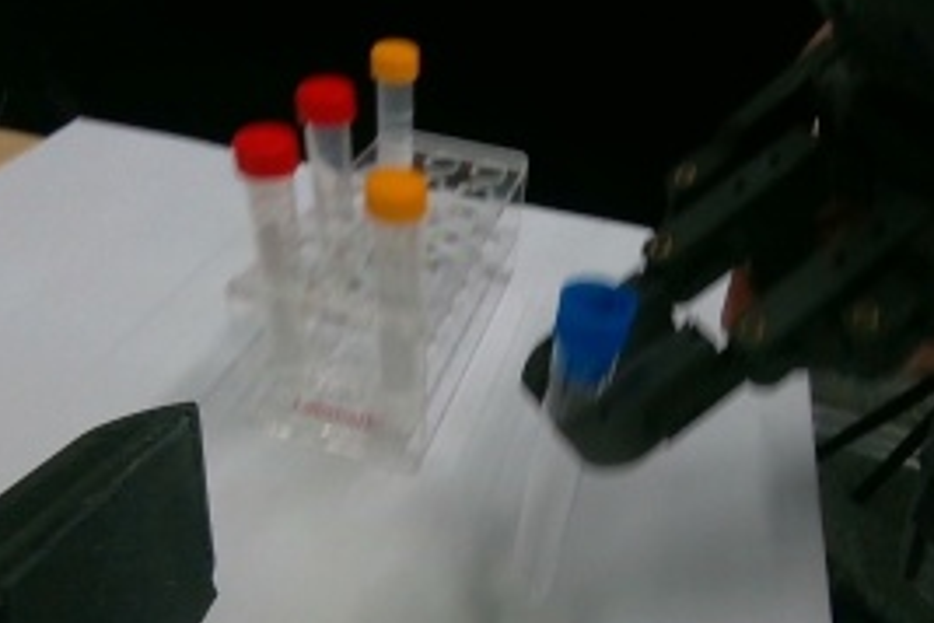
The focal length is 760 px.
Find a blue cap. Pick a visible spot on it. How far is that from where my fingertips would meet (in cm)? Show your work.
Where the fingertips would meet: pixel (556, 454), depth ≈ 11.2 cm
Blue cap: pixel (596, 302), depth ≈ 16.2 cm
Ahead = object depth - fingertip depth = 16.2 - 11.2 = 5.0 cm
Right of the fingertips ≈ 1.3 cm
Down from the fingertips ≈ -2.9 cm
Straight-line distance = √(ahead² + right² + down²) = √(5.0² + 1.3² + (-2.9)²) = 5.9 cm
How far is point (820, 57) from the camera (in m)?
0.188
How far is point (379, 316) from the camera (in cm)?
27.9
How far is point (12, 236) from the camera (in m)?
0.422
